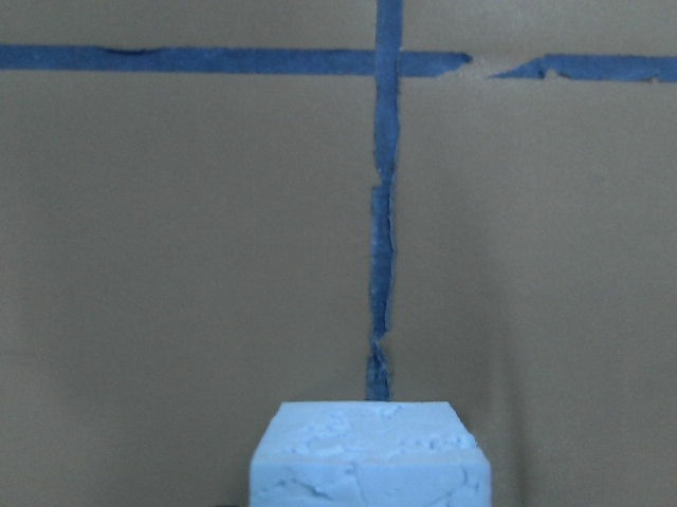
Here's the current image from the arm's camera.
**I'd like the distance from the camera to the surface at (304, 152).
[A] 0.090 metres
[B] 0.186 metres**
B

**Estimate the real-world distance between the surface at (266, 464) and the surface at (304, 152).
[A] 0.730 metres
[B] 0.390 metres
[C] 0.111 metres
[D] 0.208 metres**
C

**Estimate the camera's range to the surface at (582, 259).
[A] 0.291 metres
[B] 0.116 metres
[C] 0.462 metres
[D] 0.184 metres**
D

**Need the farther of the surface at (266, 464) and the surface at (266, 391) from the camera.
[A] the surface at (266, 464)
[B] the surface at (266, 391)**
B

